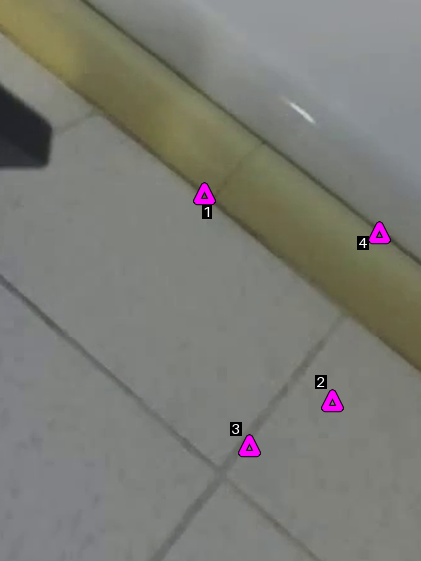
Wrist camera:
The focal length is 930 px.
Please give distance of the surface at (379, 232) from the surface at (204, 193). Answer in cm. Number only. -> 6.0
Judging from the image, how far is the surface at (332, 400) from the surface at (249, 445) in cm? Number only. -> 3.9
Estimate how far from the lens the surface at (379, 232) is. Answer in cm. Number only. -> 31.9
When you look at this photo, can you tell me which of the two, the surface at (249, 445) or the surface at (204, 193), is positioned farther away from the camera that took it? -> surface at (204, 193)
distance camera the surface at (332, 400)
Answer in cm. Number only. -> 27.7
